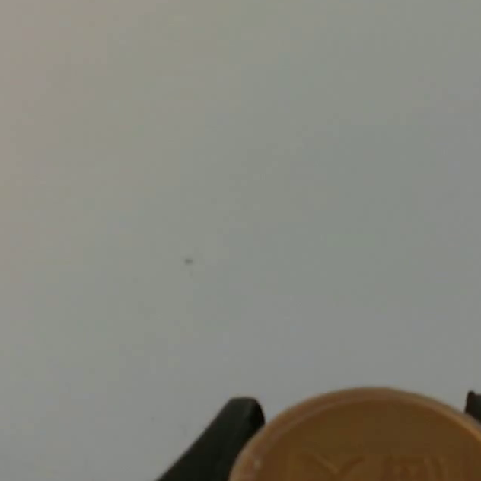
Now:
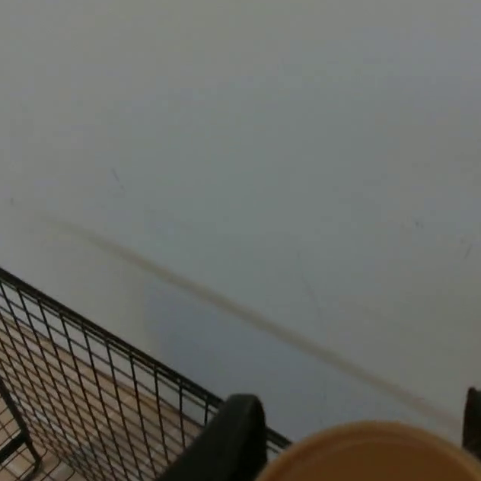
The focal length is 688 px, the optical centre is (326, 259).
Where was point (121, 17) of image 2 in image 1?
out of view
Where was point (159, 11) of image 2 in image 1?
out of view
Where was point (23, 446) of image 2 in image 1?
out of view
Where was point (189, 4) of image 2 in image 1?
out of view
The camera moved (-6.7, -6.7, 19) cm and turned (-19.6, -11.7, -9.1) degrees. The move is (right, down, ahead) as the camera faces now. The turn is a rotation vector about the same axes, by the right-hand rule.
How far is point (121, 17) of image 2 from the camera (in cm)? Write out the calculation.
Same point in image 1: out of view, so can't triangulate
Depth by eye ≈ 35.0 cm
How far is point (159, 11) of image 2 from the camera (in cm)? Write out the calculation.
Same point in image 1: out of view, so can't triangulate
Depth by eye ≈ 33.5 cm
